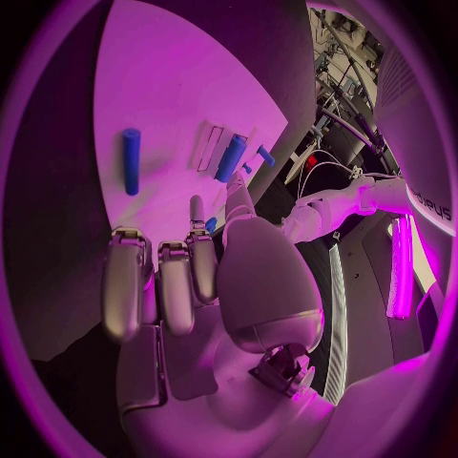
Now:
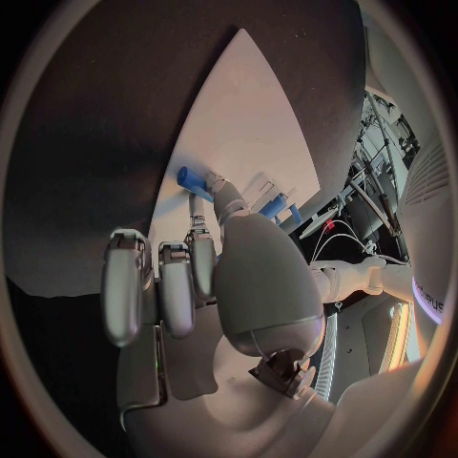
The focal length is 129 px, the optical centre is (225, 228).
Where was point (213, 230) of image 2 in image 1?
[180, 204]
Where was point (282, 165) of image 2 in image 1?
[229, 104]
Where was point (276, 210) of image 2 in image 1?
[237, 154]
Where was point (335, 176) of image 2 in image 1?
[301, 105]
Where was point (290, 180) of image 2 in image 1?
[246, 120]
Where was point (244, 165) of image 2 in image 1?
[180, 120]
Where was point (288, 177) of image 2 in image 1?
[242, 117]
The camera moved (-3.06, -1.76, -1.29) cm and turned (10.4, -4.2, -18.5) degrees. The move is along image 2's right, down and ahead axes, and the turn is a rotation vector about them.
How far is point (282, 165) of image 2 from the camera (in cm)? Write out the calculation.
In image 1: (229, 104)
Lens distortion: too large to triangulate
Depth ≈ 15.9 cm
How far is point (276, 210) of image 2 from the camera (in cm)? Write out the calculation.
In image 1: (237, 154)
Lens distortion: too large to triangulate
Depth ≈ 19.1 cm
